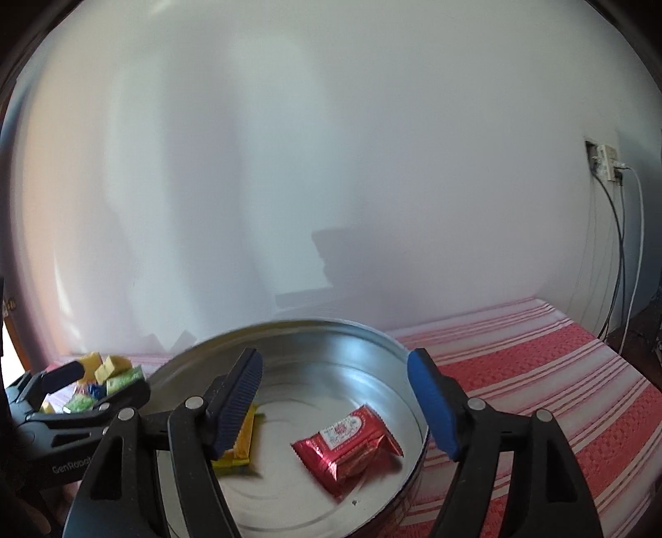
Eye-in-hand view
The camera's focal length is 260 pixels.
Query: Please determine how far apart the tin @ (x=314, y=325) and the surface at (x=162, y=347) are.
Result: about 31.1 cm
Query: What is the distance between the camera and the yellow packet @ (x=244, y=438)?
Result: about 20.1 cm
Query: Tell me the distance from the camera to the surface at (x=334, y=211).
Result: about 31.1 cm
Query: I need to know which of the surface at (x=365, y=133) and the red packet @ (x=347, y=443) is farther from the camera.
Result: the surface at (x=365, y=133)
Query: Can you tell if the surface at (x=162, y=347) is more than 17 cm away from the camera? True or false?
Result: true
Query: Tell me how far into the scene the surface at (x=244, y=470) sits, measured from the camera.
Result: about 17.3 cm
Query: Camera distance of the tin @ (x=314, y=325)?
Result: about 26.8 cm
